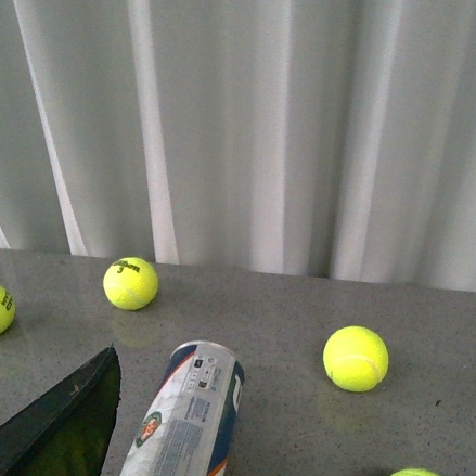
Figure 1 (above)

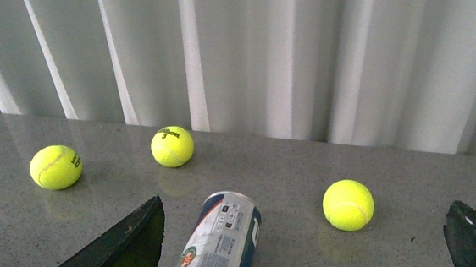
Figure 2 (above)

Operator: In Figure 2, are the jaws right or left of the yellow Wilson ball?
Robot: left
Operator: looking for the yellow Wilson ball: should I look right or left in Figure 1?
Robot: right
